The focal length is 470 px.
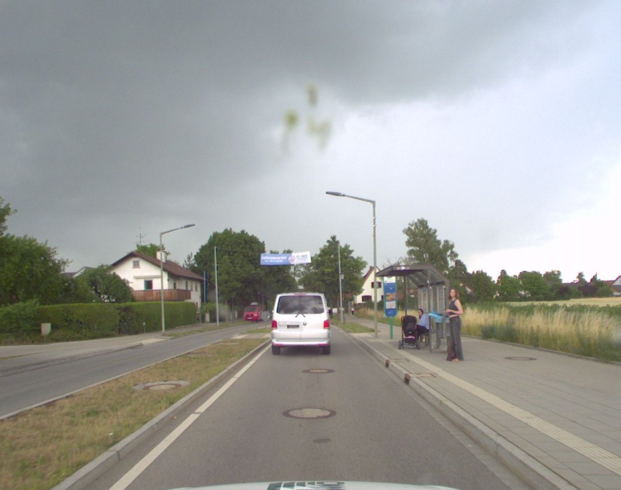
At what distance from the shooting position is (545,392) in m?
7.15

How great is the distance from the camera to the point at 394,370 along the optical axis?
10.6m

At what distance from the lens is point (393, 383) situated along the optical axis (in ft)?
29.6

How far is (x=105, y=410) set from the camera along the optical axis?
6713 mm

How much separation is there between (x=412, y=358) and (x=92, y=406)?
25.5 ft

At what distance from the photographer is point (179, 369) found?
36.3 ft

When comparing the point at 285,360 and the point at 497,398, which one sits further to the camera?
the point at 285,360

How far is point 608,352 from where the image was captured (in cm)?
1101

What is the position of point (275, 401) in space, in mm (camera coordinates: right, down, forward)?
(-566, 2488, 7326)

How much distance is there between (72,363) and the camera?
48.2 ft

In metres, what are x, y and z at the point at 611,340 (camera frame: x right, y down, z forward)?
(7.23, 2.28, 11.32)

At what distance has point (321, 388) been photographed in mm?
8609

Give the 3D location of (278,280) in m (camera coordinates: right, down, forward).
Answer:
(-5.03, 5.55, 71.99)

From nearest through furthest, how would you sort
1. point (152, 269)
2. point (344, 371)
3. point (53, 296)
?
point (344, 371)
point (53, 296)
point (152, 269)

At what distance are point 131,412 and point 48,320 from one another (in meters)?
23.6

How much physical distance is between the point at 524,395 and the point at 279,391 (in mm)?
4013

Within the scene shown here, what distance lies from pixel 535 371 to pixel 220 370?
6656mm

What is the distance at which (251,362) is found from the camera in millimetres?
12455

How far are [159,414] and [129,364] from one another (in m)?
8.14

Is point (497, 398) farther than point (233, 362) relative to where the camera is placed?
No

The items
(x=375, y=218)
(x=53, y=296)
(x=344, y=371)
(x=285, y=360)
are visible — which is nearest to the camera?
(x=344, y=371)

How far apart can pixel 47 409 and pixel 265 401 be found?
328 centimetres

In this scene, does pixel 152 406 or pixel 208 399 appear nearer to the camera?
pixel 152 406
